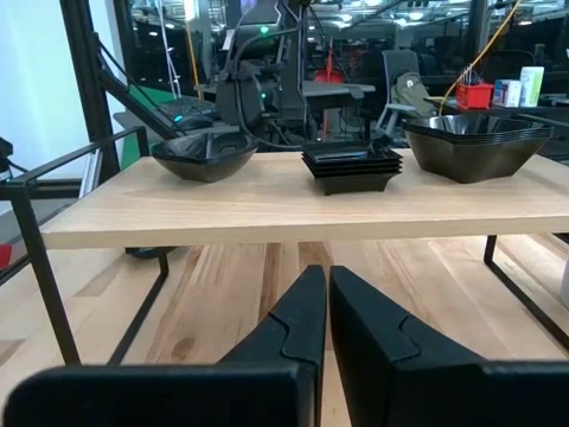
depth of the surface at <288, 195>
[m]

0.283 m

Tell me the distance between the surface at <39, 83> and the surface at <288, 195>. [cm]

318.2 cm

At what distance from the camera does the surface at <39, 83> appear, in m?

2.765 m

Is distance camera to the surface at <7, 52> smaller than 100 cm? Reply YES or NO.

NO

